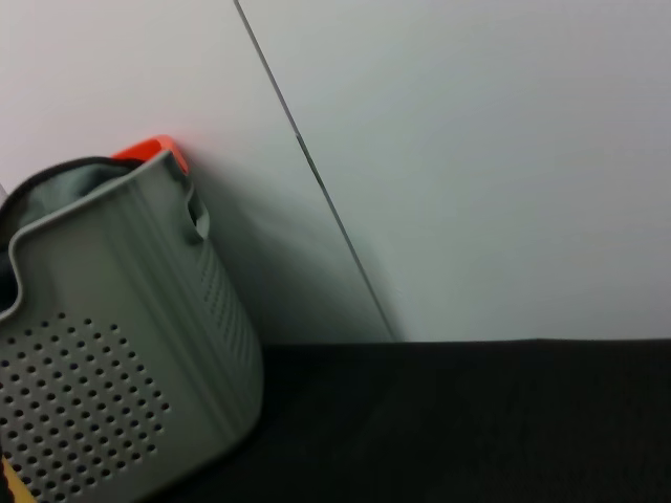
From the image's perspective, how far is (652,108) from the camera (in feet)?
1.247

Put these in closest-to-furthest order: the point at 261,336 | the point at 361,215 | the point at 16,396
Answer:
1. the point at 16,396
2. the point at 361,215
3. the point at 261,336

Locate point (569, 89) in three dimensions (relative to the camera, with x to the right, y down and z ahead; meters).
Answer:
(0.140, -0.101, 0.395)

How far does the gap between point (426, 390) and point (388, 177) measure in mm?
164

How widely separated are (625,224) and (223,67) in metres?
0.318

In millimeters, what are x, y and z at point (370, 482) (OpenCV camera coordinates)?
(18, 147, 408)

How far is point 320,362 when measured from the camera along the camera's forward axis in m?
0.577

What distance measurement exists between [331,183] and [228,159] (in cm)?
9.9

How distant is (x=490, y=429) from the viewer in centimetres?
41.6

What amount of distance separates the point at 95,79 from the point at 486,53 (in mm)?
344

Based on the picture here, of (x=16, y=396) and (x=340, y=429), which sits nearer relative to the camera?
(x=16, y=396)

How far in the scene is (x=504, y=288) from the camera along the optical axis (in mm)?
490

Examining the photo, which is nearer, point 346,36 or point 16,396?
point 16,396

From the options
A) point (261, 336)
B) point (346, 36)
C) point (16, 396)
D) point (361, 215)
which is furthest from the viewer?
point (261, 336)

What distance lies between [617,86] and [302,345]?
362mm

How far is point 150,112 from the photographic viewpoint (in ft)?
1.823

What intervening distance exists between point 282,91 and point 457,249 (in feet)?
0.598

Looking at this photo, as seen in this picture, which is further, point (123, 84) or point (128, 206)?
point (123, 84)

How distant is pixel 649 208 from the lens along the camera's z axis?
0.410 metres

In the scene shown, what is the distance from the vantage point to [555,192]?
1.419 feet

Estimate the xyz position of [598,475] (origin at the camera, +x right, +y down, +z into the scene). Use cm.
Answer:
(14.0, 12.1, 35.0)

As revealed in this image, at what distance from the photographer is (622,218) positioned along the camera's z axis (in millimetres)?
421

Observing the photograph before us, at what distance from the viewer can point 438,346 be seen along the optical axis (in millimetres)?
529
